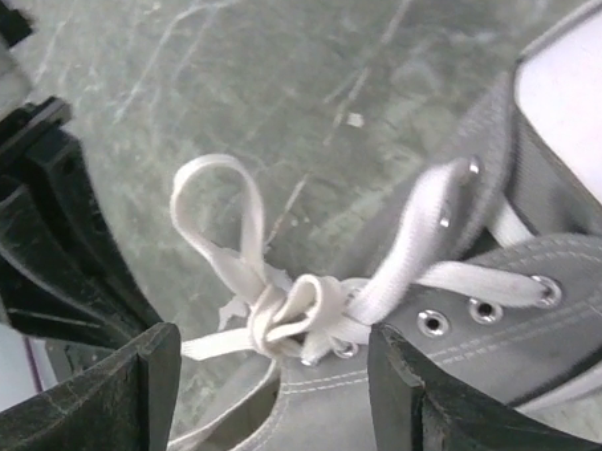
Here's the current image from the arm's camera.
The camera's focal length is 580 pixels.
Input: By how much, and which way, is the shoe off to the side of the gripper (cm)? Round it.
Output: 8 to the right
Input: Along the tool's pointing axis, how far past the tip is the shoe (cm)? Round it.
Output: 2
